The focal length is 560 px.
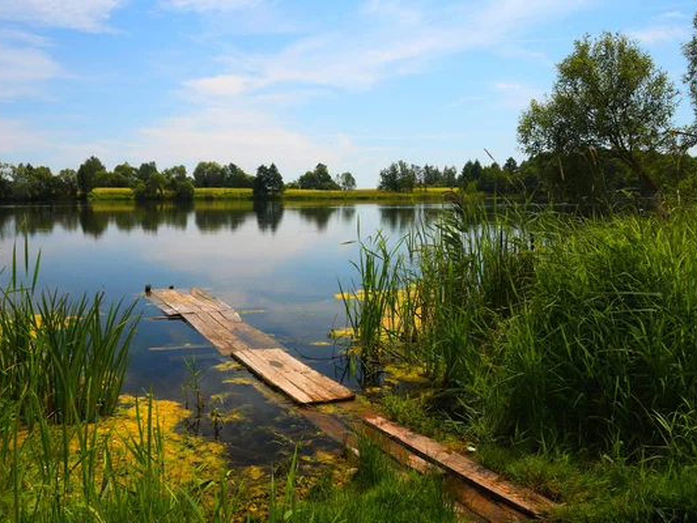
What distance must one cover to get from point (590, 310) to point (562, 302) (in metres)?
0.27

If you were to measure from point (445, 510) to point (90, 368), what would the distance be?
278cm

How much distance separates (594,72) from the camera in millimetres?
22531

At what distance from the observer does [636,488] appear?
10.3 feet

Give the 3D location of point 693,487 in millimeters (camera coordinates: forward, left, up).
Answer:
(2922, -1761, -1152)

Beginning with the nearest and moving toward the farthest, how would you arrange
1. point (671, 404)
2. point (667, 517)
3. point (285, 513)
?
point (285, 513)
point (667, 517)
point (671, 404)

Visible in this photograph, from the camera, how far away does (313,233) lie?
30316mm

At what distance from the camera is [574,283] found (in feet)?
13.9

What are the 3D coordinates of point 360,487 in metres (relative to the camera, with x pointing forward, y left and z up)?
(3.69, -0.08, -1.48)

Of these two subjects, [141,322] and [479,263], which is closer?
[479,263]

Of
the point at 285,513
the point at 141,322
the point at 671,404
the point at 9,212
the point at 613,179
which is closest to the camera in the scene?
the point at 285,513

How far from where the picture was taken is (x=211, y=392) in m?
6.09

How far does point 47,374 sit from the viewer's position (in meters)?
4.60

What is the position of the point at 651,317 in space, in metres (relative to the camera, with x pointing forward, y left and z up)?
(3.71, -1.97, -0.36)

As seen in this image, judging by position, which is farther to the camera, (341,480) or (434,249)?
(434,249)

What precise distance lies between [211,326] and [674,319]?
6.93m

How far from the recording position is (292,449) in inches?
185

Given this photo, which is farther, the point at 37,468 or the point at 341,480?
the point at 341,480

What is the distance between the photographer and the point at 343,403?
18.7ft

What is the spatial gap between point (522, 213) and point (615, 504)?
338 cm

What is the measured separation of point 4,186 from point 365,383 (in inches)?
3363

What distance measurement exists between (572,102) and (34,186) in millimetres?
76832

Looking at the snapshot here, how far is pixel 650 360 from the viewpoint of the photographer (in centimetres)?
362
